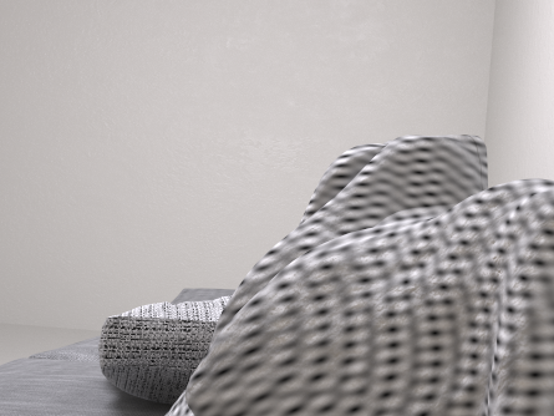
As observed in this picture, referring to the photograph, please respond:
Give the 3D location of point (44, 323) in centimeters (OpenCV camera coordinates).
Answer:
(-144, 72, 724)

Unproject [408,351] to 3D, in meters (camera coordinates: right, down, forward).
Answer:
(0.10, 0.11, 0.82)

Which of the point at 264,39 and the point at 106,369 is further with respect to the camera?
the point at 264,39

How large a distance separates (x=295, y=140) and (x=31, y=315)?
1.99 metres

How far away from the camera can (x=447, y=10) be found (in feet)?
22.9

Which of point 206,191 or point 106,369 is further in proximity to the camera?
point 206,191

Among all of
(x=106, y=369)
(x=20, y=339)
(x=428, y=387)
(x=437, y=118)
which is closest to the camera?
(x=428, y=387)

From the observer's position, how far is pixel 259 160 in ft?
23.3

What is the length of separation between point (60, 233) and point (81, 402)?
574cm

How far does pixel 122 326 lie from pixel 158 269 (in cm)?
566

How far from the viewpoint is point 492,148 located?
6.01m

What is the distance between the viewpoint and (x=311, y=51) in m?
7.07

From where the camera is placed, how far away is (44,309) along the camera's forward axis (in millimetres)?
7240

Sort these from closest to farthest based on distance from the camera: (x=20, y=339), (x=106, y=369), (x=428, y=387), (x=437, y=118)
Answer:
(x=428, y=387)
(x=106, y=369)
(x=20, y=339)
(x=437, y=118)

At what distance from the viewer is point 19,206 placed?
728 cm

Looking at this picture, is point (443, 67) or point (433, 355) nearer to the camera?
point (433, 355)

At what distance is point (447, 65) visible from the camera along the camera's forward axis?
22.8 feet

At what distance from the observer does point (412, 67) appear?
699cm

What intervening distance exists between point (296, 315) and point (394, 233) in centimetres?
11

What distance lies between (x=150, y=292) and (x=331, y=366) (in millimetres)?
6389

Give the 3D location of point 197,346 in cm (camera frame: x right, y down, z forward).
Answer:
(-11, 19, 153)

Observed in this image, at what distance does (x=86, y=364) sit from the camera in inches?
83.8

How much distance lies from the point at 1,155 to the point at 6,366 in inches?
212
